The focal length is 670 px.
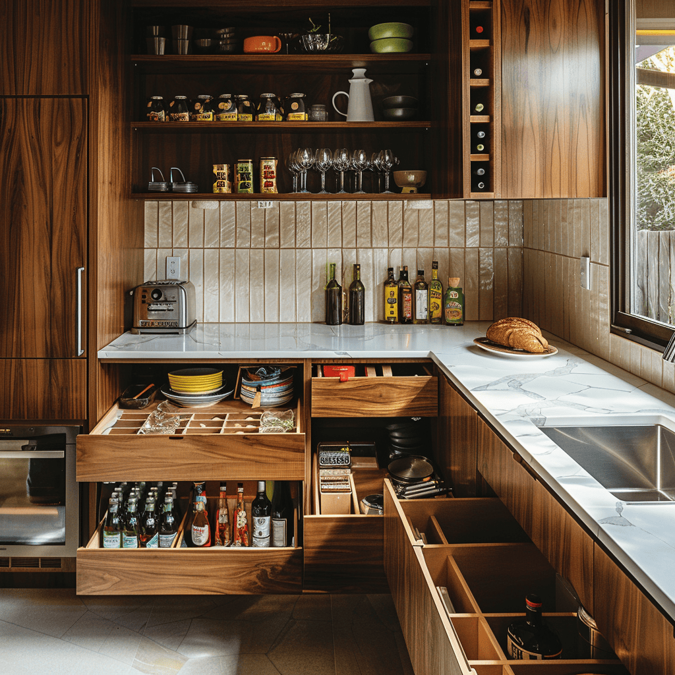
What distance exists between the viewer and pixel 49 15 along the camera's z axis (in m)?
2.34

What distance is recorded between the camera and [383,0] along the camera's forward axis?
2.75 metres

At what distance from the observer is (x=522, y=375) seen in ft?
6.88

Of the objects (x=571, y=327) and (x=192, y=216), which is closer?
(x=571, y=327)

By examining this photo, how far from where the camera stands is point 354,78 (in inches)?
117

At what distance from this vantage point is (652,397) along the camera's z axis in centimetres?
181

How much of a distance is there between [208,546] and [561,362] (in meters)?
1.39

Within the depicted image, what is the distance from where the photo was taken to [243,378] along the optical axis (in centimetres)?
269

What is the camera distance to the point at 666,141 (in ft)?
6.52

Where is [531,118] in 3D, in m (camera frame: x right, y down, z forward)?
(0.69, -0.77, 2.37)

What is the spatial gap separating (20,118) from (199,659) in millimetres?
1921

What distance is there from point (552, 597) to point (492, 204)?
1981mm

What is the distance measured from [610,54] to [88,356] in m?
2.11

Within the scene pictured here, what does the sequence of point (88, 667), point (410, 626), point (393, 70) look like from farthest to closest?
point (393, 70)
point (88, 667)
point (410, 626)

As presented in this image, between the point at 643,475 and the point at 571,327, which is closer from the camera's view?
the point at 643,475

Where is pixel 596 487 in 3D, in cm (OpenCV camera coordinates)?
(47, 27, 121)

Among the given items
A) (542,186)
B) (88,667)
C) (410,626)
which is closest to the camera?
(410,626)

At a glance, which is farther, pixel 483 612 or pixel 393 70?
pixel 393 70

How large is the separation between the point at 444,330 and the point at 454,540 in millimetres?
1208

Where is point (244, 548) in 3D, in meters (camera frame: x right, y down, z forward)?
(-0.32, 0.72, 2.28)

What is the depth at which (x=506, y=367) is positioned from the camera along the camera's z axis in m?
2.21

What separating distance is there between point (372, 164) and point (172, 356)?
1.21m

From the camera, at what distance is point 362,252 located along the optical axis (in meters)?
3.16
